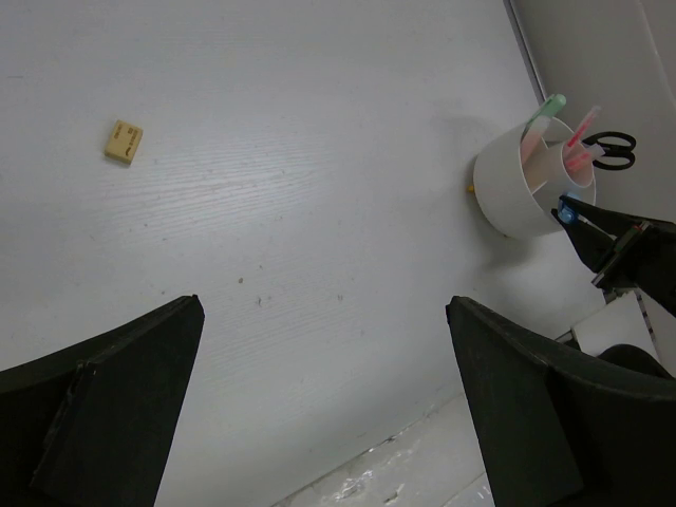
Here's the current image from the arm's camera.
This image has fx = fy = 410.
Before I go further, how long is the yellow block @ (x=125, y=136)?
About 1.3 inches.

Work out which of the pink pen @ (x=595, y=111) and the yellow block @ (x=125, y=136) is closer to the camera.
The yellow block.

